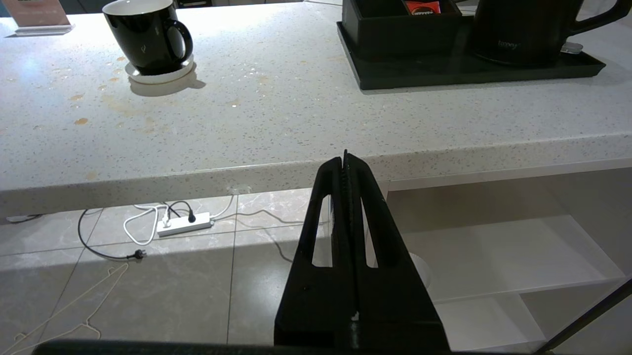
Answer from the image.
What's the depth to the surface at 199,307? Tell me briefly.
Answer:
About 1123 mm from the camera.
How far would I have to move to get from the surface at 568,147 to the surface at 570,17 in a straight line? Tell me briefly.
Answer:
Approximately 210 mm.
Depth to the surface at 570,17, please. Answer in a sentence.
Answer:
That's 425 mm.
